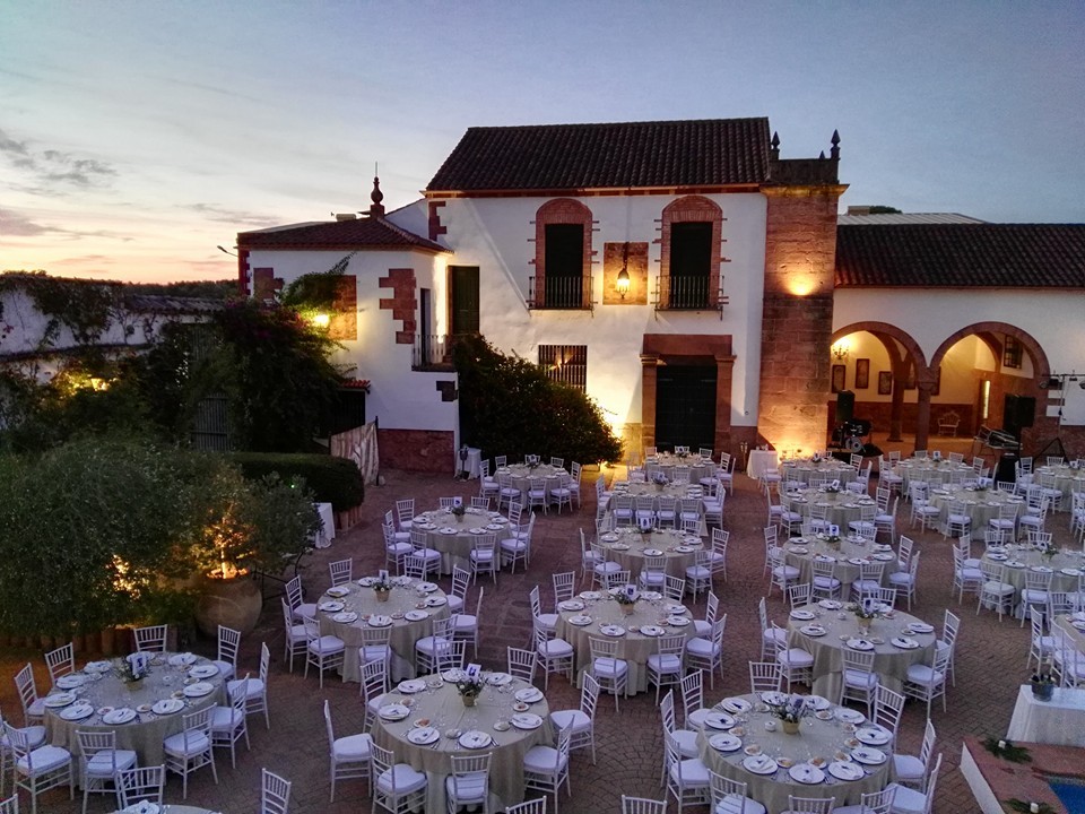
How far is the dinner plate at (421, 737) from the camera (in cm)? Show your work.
Opposite edges: (406, 735), (440, 735)
Real size ≈ 29.1 cm
Size in pixels = 440 - 406 = 34 px
Focal length ≈ 800 px
Distance = focal length * real size / size in pixels = 800 * 29.1 / 34 = 684.7 cm
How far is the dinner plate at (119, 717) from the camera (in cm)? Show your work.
Opposite edges: (102, 718), (137, 714)
Real size ≈ 32.1 cm
Size in pixels = sqrt((137 - 102)^2 + (718 - 714)^2) = 35 px
Distance = focal length * real size / size in pixels = 800 * 32.1 / 35 = 733.7 cm
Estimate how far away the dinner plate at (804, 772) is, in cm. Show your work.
Opposite edges: (788, 773), (825, 773)
Real size ≈ 29.5 cm
Size in pixels = 825 - 788 = 37 px
Distance = focal length * real size / size in pixels = 800 * 29.5 / 37 = 637.8 cm
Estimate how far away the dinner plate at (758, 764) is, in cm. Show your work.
Opposite edges: (742, 764), (778, 764)
Real size ≈ 29.0 cm
Size in pixels = 778 - 742 = 36 px
Distance = focal length * real size / size in pixels = 800 * 29.0 / 36 = 644.4 cm
